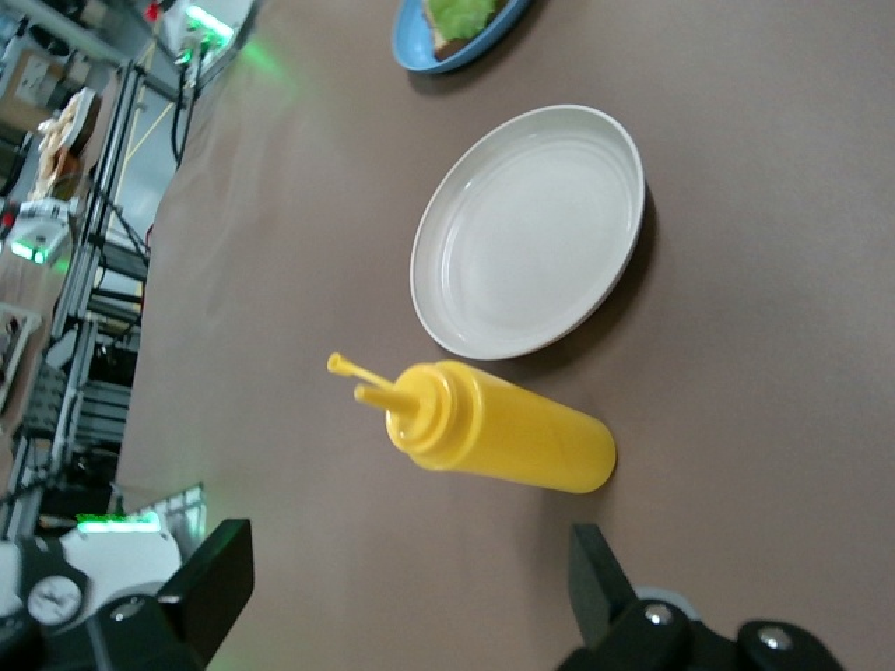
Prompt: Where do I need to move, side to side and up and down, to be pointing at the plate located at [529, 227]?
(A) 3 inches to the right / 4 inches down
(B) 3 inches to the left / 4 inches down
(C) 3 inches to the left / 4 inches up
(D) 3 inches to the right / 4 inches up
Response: D

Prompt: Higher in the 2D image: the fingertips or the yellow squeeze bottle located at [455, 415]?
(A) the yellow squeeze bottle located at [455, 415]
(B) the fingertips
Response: A

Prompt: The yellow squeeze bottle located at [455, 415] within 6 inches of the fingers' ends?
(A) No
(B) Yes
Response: B

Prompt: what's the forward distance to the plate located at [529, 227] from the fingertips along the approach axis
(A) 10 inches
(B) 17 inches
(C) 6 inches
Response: A

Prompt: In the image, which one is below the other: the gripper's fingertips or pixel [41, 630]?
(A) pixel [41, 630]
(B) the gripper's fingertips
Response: A

